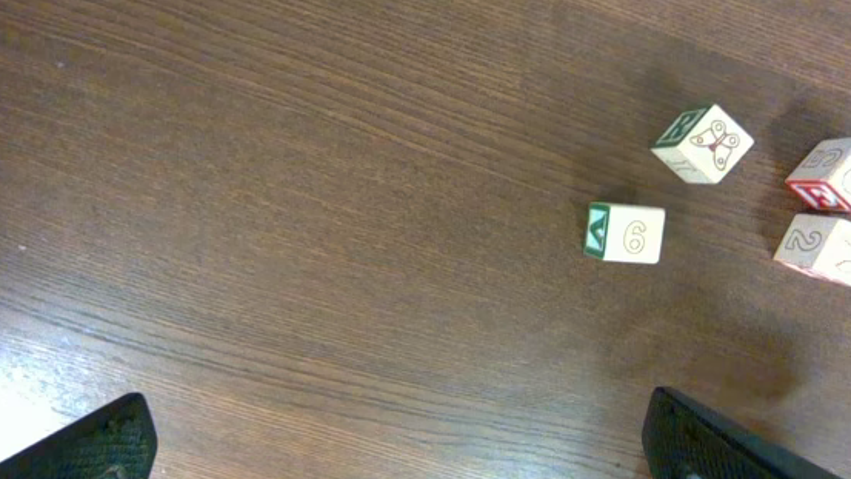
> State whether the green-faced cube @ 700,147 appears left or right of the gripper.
right
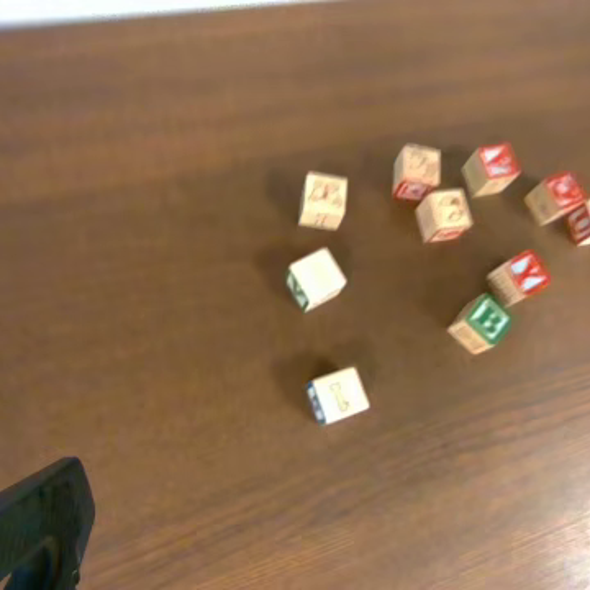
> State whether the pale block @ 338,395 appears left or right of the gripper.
left
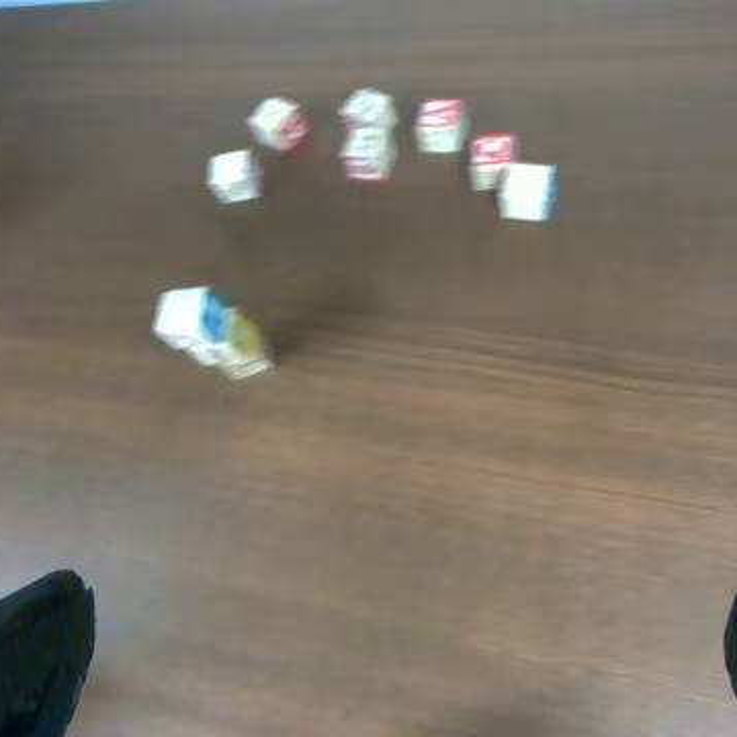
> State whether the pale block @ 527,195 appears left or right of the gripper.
right
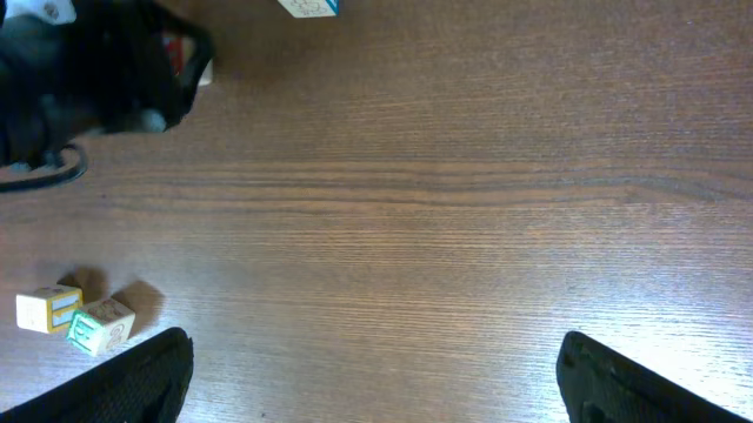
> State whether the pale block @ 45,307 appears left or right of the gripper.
left
